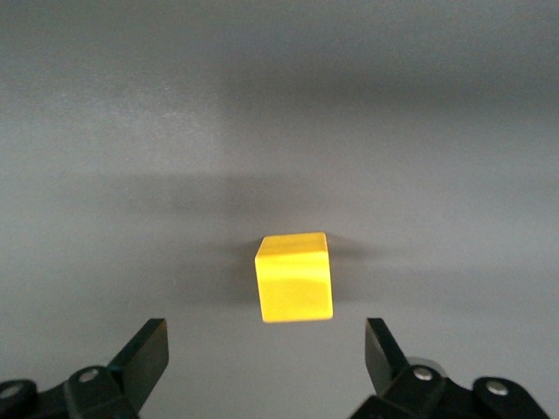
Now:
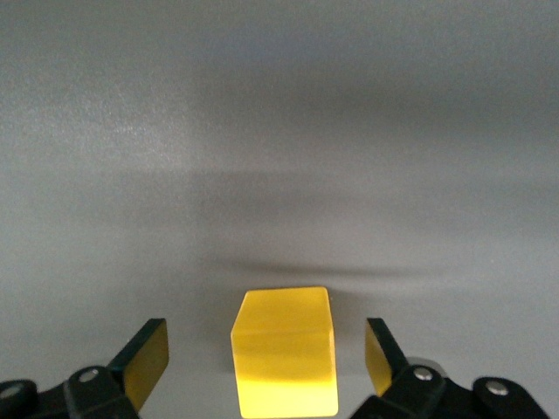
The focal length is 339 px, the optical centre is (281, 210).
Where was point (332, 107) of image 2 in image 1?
[326, 94]
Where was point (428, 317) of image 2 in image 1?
[404, 254]
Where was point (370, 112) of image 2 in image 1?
[355, 96]
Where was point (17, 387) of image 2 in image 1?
on the gripper
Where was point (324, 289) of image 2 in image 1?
[323, 233]
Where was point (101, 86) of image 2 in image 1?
[154, 82]
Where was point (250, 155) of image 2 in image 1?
[265, 132]
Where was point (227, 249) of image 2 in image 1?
[249, 204]
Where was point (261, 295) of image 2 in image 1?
[276, 238]
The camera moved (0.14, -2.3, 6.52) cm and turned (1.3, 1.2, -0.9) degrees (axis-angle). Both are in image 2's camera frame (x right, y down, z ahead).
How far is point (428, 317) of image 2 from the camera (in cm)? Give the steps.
Match in image 1: (404, 254)
Lens distortion: small
Without the rotation = (404, 254) rotated by (-1.3, -1.2, 0.9) degrees = (396, 263)
Disparity in y = 263 − 317 = -54 px
Pixels from centre = 263 − 210 = 53 px
Depth = (focal length × move down − pixels from centre × move ahead) / disparity = (339 × (-2.3) − 53 × 6.52) / (-54) = (-779.7 − 345.56) / (-54) = -1125.26 / (-54) = 20.8 cm
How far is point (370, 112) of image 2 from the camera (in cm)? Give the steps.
Match in image 1: (355, 96)
Lens distortion: small
Without the rotation = (355, 96) rotated by (-1.3, -1.2, 0.9) degrees = (349, 106)
Disparity in x = 349 − 370 = -21 px
Pixels from centre = 349 − 281 = 68 px
Depth = (focal length × move right − pixels from centre × move ahead) / disparity = (339 × 0.14 − 68 × 6.52) / (-21) = (47.46 − 443.36) / (-21) = -395.9 / (-21) = 18.9 cm
